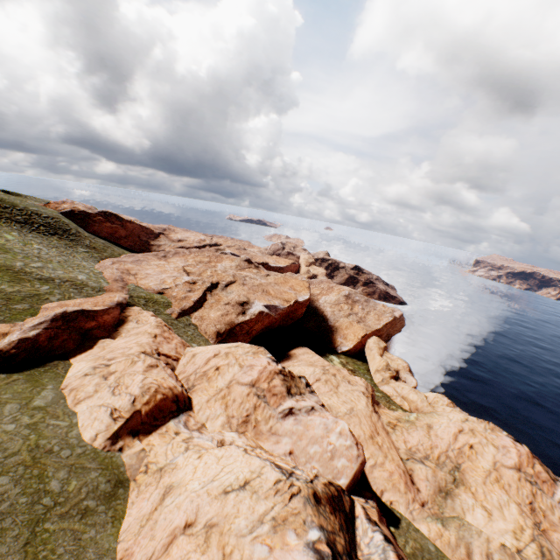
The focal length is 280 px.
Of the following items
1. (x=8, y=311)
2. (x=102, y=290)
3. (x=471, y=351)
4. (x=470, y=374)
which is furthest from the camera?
(x=471, y=351)

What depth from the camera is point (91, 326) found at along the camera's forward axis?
90.2ft

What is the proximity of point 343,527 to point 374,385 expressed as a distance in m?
35.7

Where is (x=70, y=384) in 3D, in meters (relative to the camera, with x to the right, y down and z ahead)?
(-15.37, 7.67, 20.53)

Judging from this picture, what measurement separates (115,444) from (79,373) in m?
7.74

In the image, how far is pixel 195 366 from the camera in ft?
85.0

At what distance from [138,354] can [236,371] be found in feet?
27.8

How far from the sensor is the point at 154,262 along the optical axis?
55.0 metres

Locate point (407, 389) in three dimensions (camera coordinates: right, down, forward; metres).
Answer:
(19.75, 17.04, 43.44)

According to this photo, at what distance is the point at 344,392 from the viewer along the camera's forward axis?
33031 mm

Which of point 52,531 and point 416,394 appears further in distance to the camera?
point 416,394

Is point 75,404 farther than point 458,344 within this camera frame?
No

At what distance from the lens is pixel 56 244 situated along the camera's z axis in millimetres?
46500

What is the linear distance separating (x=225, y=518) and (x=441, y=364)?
6303 cm

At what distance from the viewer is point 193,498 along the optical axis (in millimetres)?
12234

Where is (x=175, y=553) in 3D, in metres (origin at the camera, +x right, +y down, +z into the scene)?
(-4.10, 10.73, 10.99)

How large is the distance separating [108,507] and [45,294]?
85.0 ft

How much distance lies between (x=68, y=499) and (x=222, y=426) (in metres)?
9.49

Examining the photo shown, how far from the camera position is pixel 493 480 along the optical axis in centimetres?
2495

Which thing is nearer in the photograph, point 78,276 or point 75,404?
point 75,404

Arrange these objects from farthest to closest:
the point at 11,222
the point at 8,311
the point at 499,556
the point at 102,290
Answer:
the point at 11,222 → the point at 102,290 → the point at 8,311 → the point at 499,556

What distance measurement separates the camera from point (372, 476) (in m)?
23.6

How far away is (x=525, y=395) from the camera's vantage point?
55.3 meters
